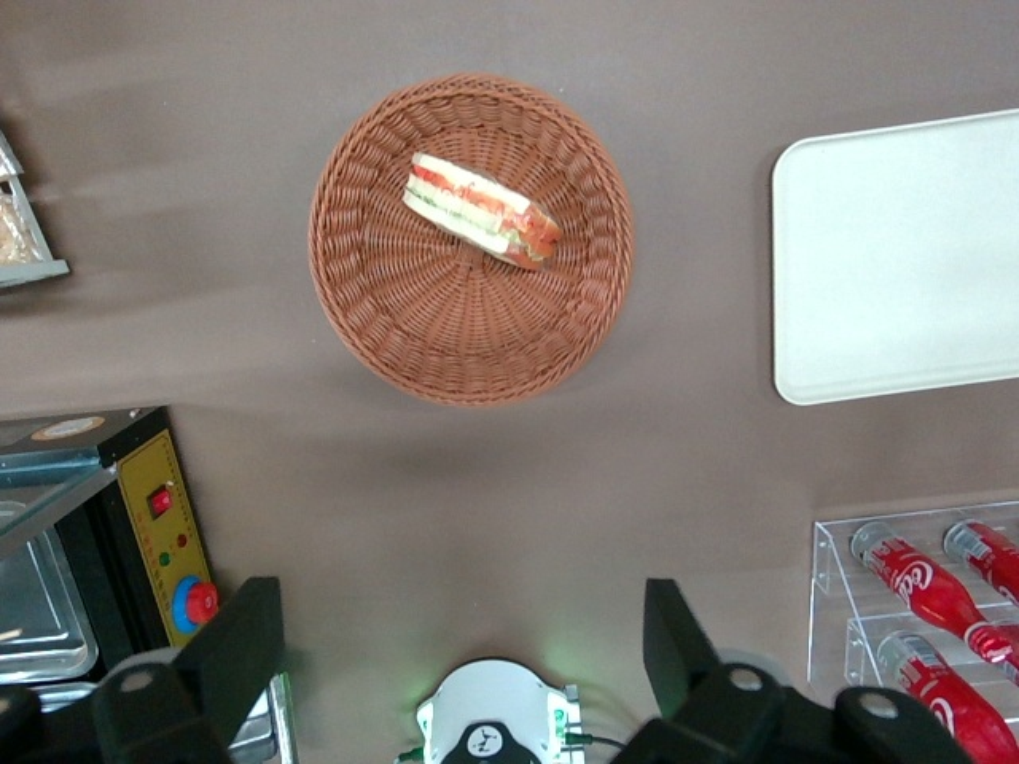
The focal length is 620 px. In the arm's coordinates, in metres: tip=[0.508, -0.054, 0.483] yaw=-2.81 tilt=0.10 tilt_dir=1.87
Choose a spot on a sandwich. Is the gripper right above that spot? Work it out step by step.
Sandwich: pixel (480, 212)
Where the gripper would land: (499, 318)
Gap right in the image ≈ -0.012 m
Gap up in the image ≈ 0.100 m
Image right, in the arm's axes = (cos(yaw), sin(yaw)) = (cos(-2.81), sin(-2.81)) = (-0.946, -0.326)
Image up, in the arm's axes = (-sin(yaw), cos(yaw)) = (0.326, -0.946)
Move = gap right * image right + gap up * image up = -0.012 * (-0.946, -0.326) + 0.100 * (0.326, -0.946) = (0.044, -0.091) m
Goal = tip + move = (0.508, -0.054) + (0.044, -0.091) = (0.552, -0.145) m
Distance to move = sqrt(0.044^2 + (-0.091)^2) = 0.101 m
Lined up (within 0.02 m)? 0.101 >= 0.02, so no
